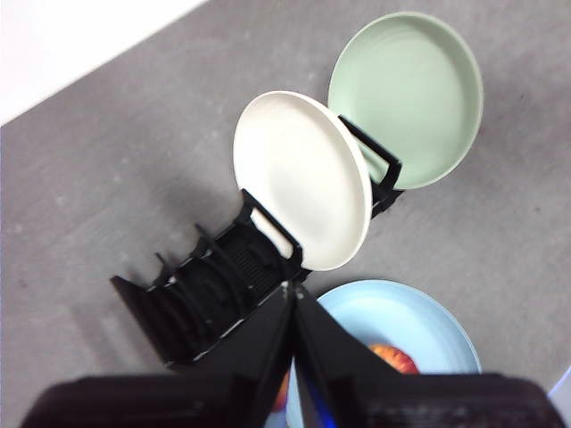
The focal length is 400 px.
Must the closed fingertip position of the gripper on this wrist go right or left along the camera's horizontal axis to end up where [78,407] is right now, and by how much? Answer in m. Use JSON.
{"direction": "left", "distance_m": 0.027}

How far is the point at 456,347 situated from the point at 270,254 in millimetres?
229

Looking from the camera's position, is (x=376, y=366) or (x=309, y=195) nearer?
(x=376, y=366)

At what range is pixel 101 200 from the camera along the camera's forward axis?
57.7cm

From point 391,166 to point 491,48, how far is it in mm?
328

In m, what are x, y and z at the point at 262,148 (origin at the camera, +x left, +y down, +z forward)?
(0.035, -0.078, 0.477)

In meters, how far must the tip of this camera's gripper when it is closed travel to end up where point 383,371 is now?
0.06

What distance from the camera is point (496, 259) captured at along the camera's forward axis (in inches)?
19.02

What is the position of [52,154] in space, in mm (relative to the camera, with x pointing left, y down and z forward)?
(368, -92, 624)

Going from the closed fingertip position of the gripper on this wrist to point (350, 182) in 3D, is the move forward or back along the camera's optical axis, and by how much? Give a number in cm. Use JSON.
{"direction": "forward", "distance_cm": 26.9}

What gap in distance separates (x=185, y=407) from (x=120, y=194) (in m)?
0.58

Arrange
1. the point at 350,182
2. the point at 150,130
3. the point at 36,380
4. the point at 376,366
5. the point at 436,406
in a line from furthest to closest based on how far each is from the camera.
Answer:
the point at 150,130, the point at 36,380, the point at 350,182, the point at 376,366, the point at 436,406

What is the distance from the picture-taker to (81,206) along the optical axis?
57.5cm

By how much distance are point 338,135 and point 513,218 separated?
0.28m

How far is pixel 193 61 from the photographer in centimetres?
69.6

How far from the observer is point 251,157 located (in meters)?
0.48

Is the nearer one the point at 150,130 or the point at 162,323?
the point at 162,323

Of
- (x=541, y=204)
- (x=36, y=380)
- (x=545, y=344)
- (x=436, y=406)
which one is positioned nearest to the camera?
(x=436, y=406)

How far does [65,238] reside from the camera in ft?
1.81

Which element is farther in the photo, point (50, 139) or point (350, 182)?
point (50, 139)

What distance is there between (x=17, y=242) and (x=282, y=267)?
14.64 inches

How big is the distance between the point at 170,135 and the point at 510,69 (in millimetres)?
526

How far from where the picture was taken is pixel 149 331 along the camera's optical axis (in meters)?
0.41

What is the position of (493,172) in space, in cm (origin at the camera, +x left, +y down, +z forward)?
(-26.7, -5.6, 53.9)

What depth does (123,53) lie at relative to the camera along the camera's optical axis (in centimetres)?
72.0

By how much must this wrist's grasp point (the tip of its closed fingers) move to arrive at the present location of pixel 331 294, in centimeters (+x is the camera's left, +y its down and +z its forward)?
(-4.5, 6.6, 33.5)

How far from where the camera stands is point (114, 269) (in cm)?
52.4
